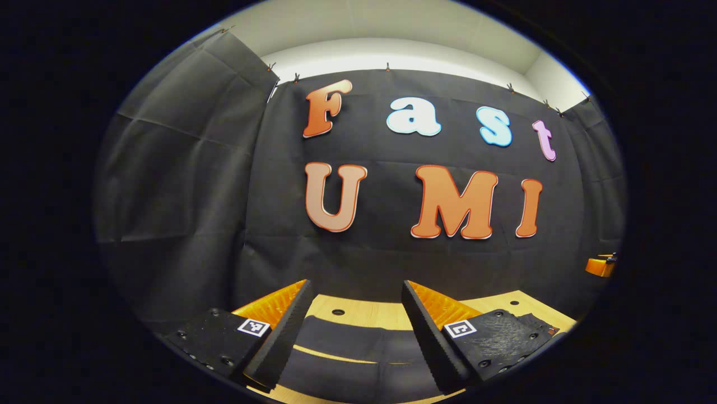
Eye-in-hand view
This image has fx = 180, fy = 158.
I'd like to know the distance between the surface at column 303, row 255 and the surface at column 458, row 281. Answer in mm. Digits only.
810
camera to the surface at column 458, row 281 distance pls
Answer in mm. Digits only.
687
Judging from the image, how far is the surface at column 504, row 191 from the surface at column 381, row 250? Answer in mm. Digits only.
686
